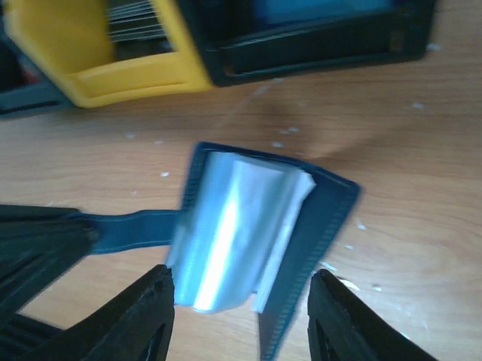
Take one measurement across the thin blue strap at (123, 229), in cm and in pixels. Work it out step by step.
Actual span: about 1.7 cm
Edges: (123, 215), (125, 249)
Apparent span = sqrt((125 - 123)^2 + (249 - 215)^2) = 34 px
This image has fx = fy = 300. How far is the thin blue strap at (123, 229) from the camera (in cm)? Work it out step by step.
Distance = focal length * actual span / apparent span = 300 * 1.7 / 34 = 15.0 cm
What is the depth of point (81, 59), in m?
0.22
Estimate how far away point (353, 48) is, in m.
0.15
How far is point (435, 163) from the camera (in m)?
0.17
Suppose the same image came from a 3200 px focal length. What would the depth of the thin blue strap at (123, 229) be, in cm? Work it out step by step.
Distance = focal length * actual span / apparent span = 3200 * 1.7 / 34 = 160.0 cm
